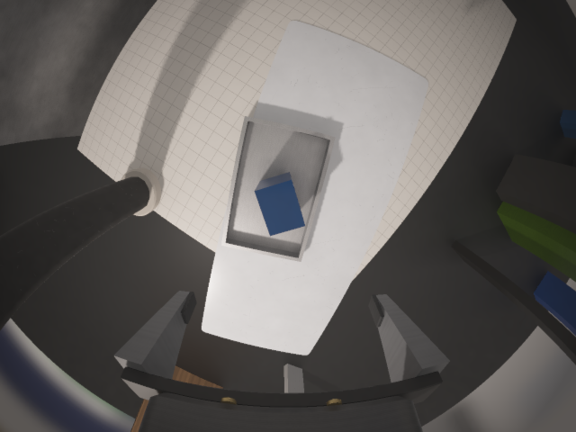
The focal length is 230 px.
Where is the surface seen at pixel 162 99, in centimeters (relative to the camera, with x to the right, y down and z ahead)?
(-22.4, -20.8, 33.9)

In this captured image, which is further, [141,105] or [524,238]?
[524,238]

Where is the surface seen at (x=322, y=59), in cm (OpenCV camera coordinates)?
(5.8, -26.0, 32.7)

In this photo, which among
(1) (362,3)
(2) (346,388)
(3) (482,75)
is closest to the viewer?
(1) (362,3)

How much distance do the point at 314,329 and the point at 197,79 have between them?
56.8 cm

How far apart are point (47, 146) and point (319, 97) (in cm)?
189.0

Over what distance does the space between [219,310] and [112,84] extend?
531 mm

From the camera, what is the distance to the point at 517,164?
1.023 m

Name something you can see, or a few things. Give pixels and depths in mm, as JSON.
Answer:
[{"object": "block", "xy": [279, 204], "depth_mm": 316}, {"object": "tray", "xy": [266, 163], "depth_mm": 378}]

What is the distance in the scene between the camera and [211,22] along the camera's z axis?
0.298 meters

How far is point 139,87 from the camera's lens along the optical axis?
1.075 ft

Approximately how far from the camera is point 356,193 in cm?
40.0

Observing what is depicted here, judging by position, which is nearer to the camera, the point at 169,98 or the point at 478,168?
the point at 169,98

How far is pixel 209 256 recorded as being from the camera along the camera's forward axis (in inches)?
48.65

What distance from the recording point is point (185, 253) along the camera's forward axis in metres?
1.229

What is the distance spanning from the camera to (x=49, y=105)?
0.261 m

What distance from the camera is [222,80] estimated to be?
0.336 meters

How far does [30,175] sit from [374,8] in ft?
7.646
